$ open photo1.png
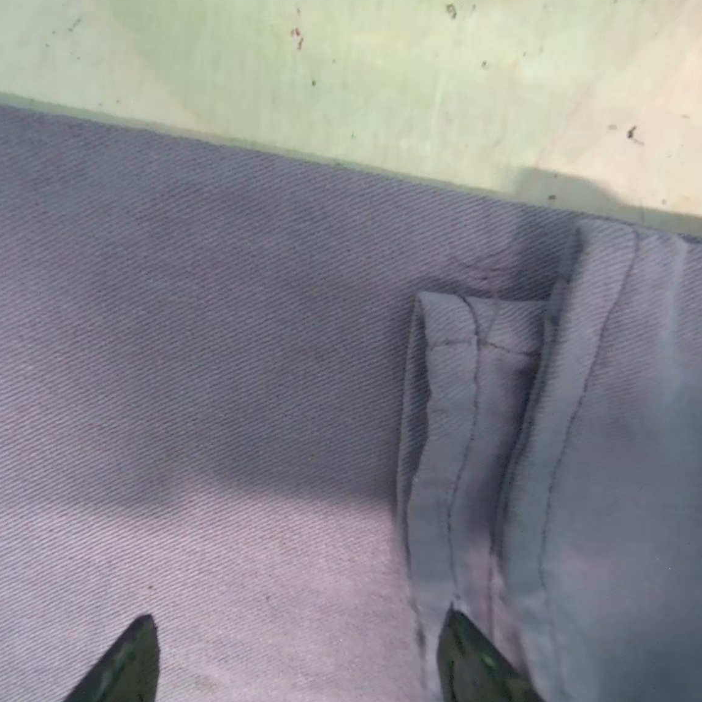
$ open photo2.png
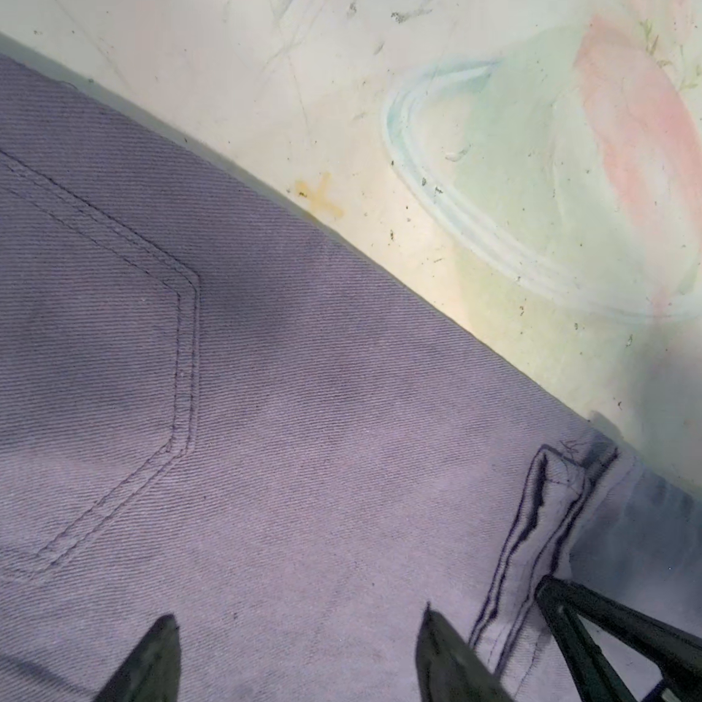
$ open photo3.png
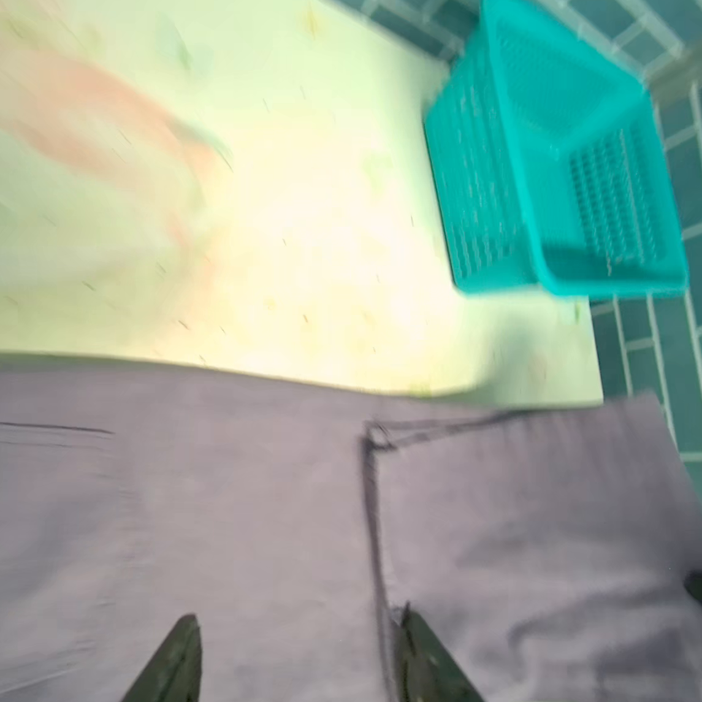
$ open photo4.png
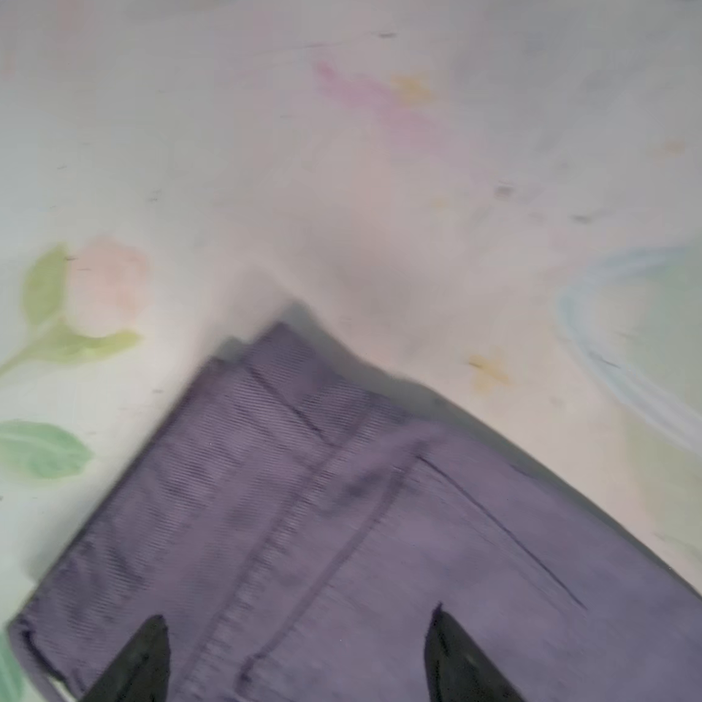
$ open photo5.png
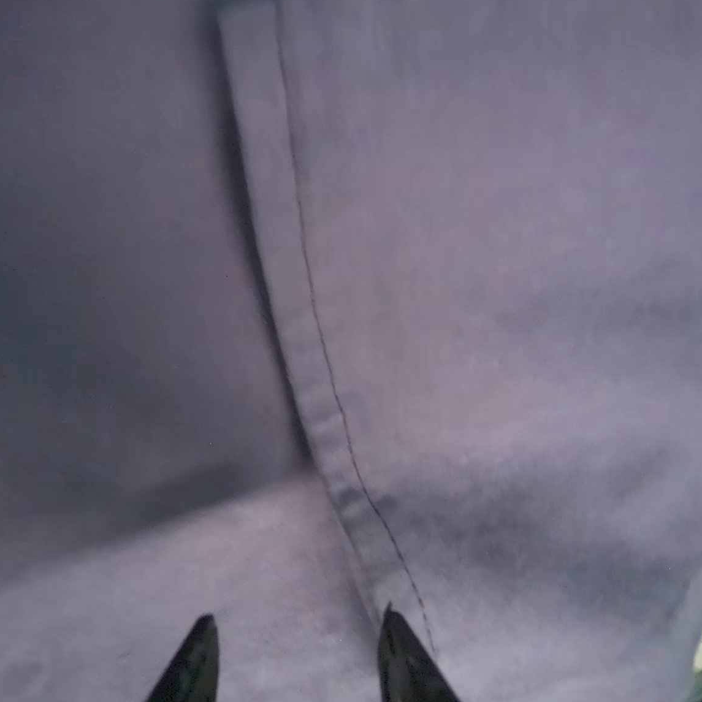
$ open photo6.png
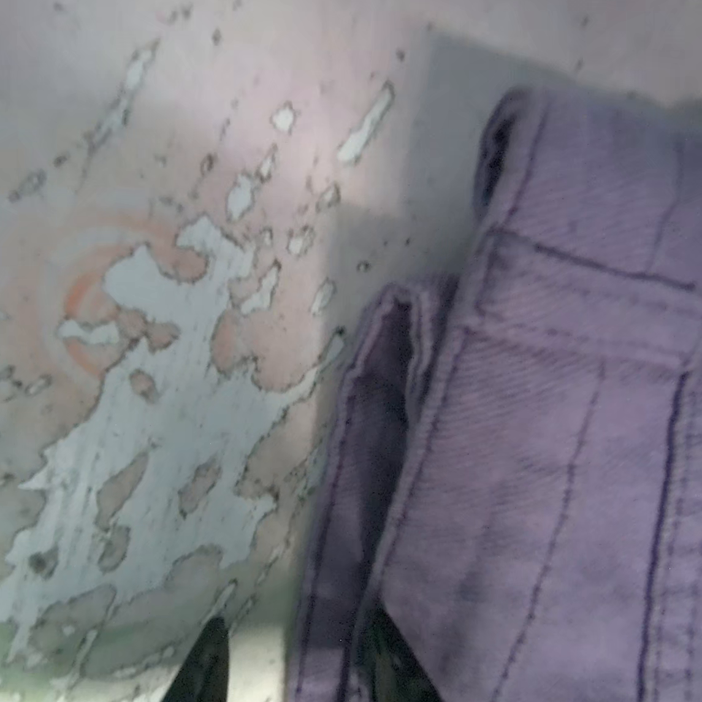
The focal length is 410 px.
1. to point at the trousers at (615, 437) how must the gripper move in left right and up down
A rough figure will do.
right by 0.06 m and up by 0.04 m
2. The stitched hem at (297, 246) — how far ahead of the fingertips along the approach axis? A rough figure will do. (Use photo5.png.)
roughly 0.05 m
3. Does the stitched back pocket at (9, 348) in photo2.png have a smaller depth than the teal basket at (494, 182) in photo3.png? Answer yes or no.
yes
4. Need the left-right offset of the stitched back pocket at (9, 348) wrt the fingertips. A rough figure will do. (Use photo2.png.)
left by 0.10 m
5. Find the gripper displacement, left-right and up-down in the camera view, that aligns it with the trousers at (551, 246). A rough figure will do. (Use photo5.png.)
right by 0.07 m and up by 0.07 m
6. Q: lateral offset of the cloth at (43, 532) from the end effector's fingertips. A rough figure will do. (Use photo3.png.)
left by 0.14 m
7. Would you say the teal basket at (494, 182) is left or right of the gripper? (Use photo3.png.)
right
